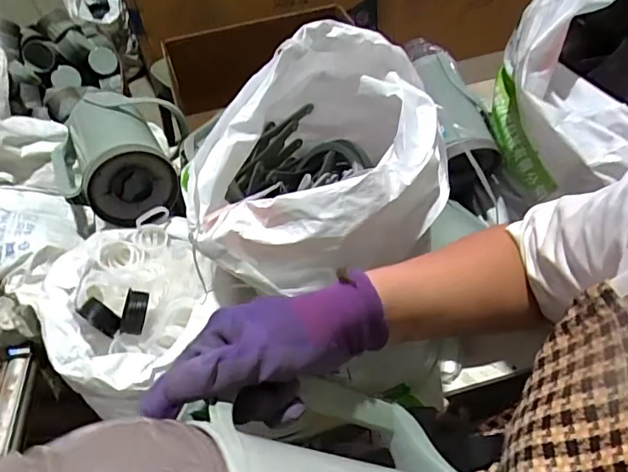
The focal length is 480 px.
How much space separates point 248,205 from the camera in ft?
1.825

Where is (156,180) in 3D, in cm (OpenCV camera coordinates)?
(-29.9, -10.5, 91.4)

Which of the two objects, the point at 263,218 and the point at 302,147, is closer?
the point at 263,218

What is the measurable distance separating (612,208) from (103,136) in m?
0.997

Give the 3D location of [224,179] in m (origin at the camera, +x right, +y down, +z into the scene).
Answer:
(-0.116, -0.074, 0.625)

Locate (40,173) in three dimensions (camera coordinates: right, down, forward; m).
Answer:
(-0.603, -0.138, 1.059)

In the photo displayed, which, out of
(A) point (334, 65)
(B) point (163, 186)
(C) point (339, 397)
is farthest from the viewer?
(B) point (163, 186)

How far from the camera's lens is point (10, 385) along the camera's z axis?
92.0cm

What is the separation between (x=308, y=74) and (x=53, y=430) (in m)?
1.301

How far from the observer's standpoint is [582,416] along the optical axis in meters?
0.248

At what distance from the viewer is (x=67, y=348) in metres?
0.694

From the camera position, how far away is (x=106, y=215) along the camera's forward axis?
2.993 ft

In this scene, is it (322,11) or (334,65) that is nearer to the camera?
(334,65)

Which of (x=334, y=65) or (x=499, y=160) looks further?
(x=499, y=160)

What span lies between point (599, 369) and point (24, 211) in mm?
1067

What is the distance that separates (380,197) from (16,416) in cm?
81.5

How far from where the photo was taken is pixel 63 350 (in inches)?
27.32

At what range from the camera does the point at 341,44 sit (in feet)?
2.295

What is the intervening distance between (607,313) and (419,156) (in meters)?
0.396

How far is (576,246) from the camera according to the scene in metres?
0.349

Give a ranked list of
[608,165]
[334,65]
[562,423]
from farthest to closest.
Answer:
[334,65]
[608,165]
[562,423]

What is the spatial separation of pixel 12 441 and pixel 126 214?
45.4 centimetres

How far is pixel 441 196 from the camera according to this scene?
66.7 centimetres
